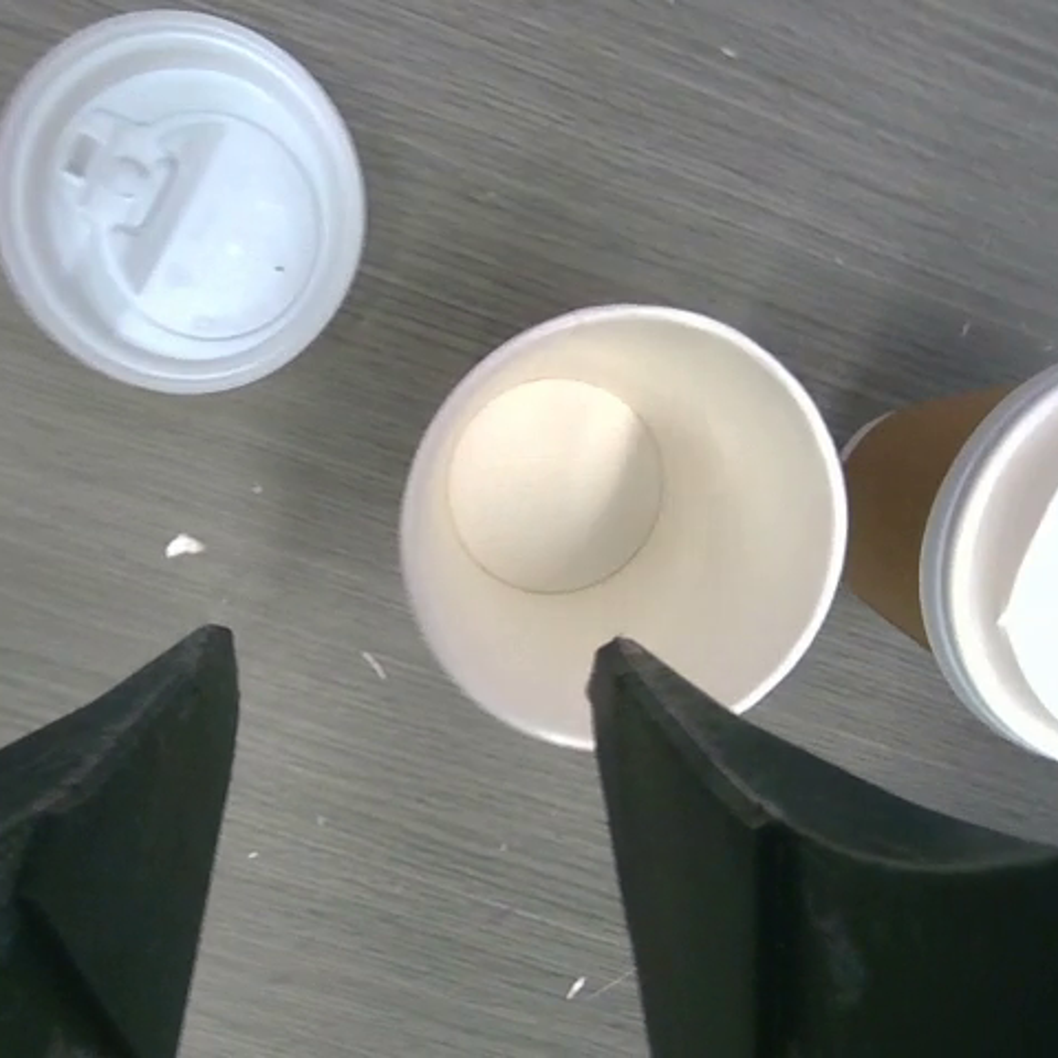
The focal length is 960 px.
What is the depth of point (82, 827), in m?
0.083
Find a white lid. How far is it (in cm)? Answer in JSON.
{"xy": [173, 164], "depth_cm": 24.9}
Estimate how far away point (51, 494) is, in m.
0.271
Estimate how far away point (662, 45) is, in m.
0.258
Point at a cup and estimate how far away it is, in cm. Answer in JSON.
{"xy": [620, 490], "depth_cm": 27.5}
